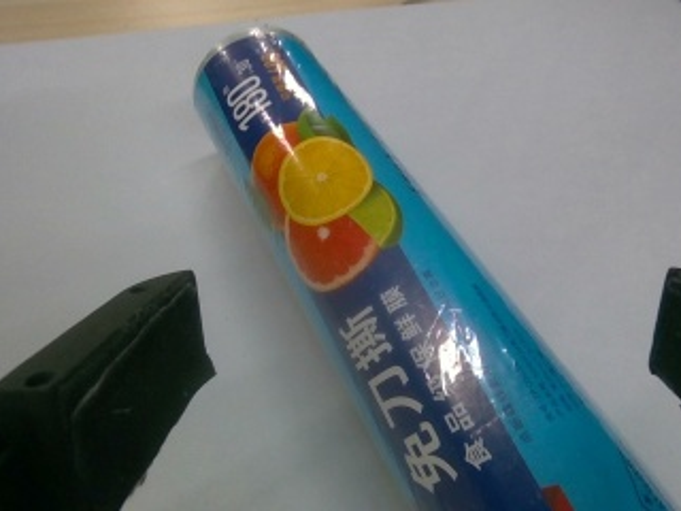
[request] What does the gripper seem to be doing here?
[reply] It seems to be lining up to pick up the packaged roll.
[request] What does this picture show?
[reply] A shiny blue cylindrical package with citrus fruit and Chinese writing on it lies on a white surface, with dark gripper jaws on either side.
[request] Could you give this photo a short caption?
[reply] Blue fruit-printed roll between gripper jaws
[request] Work out how much farther the roll at pixel (375, 277) lies from the camera than the surface at (511, 477) does. Tell me briefly.
[reply] by 28 millimeters
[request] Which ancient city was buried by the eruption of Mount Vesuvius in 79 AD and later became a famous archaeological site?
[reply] Pompeii was buried by that eruption, as was nearby Herculaneum.
